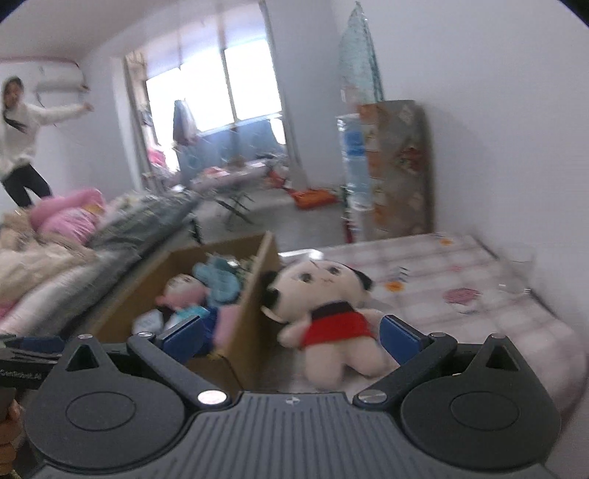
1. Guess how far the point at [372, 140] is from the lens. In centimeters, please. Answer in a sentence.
The point at [372, 140] appears at a camera distance of 82.4 cm.
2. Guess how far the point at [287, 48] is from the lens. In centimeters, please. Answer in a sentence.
The point at [287, 48] appears at a camera distance of 211.8 cm.
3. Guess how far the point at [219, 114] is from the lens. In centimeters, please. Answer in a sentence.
The point at [219, 114] appears at a camera distance of 356.9 cm.
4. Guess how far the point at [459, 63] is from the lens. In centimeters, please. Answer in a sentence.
The point at [459, 63] appears at a camera distance of 44.2 cm.
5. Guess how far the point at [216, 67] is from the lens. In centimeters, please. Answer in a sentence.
The point at [216, 67] appears at a camera distance of 324.4 cm.
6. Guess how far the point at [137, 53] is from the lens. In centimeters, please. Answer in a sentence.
The point at [137, 53] appears at a camera distance of 275.3 cm.
